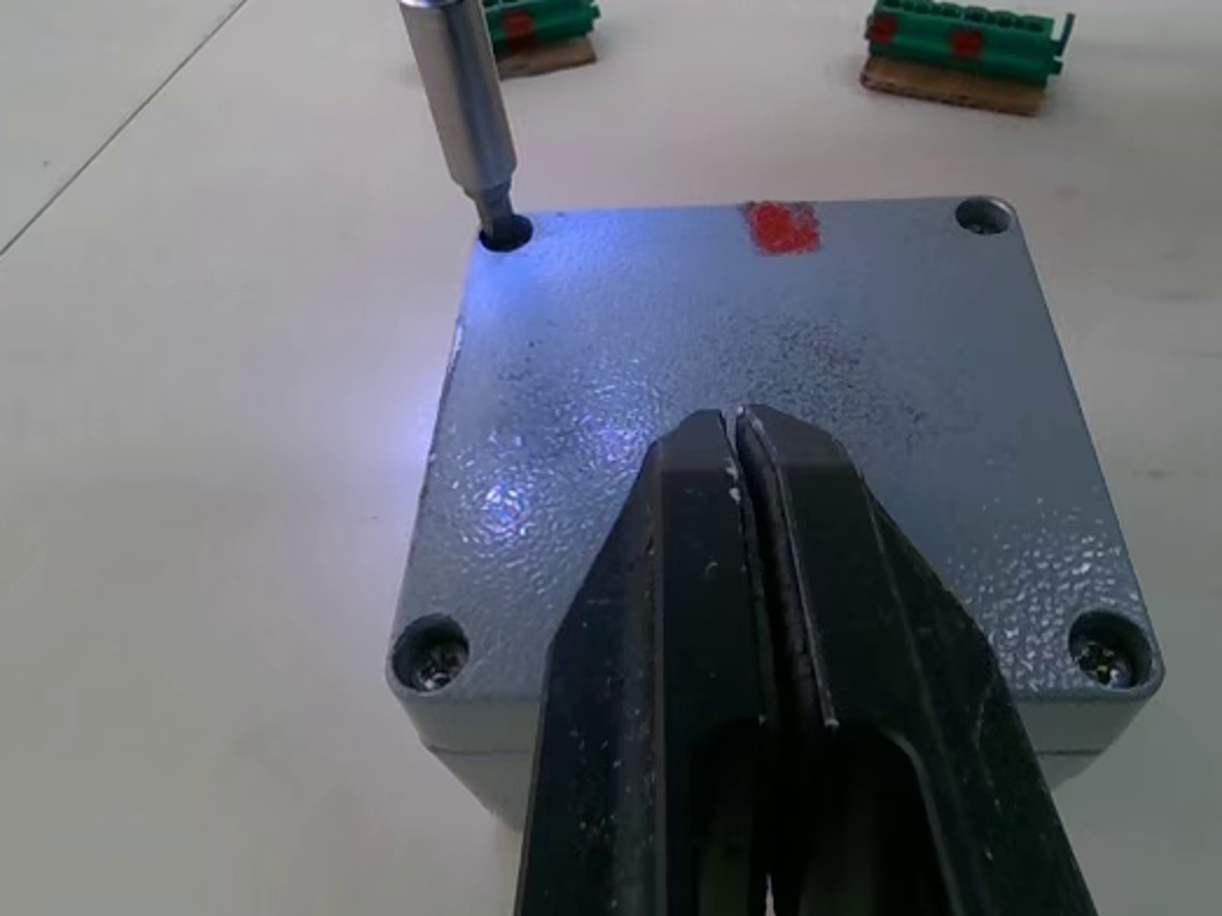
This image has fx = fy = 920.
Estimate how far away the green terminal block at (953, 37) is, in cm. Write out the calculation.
Physical span ≈ 4.5 cm
Edge pixels: (868, 27), (1061, 51)
Span in pixels = sqrt((1061 - 868)^2 + (51 - 27)^2) = 194 px
Depth = focal length * physical span / span in pixels = 920 * 4.5 / 194 = 21.3 cm
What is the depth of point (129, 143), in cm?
23.2
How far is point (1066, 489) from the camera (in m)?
0.102
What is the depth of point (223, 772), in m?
0.132
